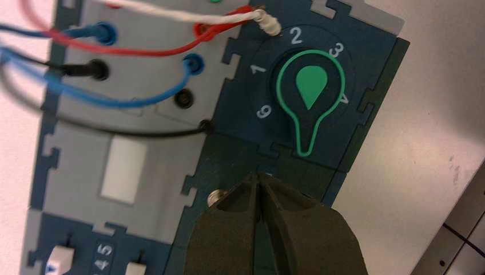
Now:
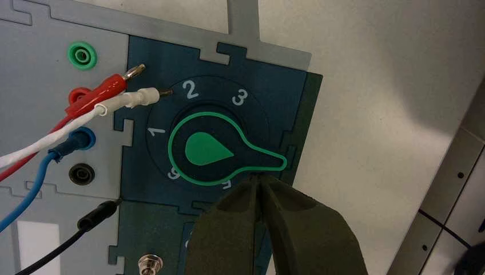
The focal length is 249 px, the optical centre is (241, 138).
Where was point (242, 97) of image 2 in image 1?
[338, 50]
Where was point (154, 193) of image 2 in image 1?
[240, 129]
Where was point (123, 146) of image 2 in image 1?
[225, 79]
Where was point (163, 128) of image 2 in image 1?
[265, 67]
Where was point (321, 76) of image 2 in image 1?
[408, 43]
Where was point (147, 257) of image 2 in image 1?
[217, 192]
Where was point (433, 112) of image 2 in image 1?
[480, 114]
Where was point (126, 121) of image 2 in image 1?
[234, 55]
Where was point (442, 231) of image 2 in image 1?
[465, 245]
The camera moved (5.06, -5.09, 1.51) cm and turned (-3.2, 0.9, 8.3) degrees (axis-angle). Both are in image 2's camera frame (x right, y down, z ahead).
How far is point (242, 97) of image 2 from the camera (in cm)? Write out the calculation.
In image 1: (338, 50)
Lens distortion: small
Without the rotation = (338, 50) rotated by (3.2, -0.9, -8.3) degrees = (321, 21)
Disparity in x = 321 - 242 = 79 px
Pixels from centre = 321 - 241 = 80 px
Depth = (focal length · move right - pixels from centre · move ahead) / disparity = (249 · 5.06 - 80 · 1.51) / 79 = (1259.94 - 120.8) / 79 = 1139.14 / 79 = 14.4 cm
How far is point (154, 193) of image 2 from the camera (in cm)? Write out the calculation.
In image 1: (240, 129)
Lens distortion: small
Without the rotation = (240, 129) rotated by (3.2, -0.9, -8.3) degrees = (234, 116)
Disparity in x = 234 - 154 = 80 px
Pixels from centre = 234 - 241 = -7 px
Depth = (focal length · move right - pixels from centre · move ahead) / disparity = (249 · 5.06 - (-7) · 1.51) / 80 = (1259.94 - (-10.57)) / 80 = 1270.51 / 80 = 15.9 cm
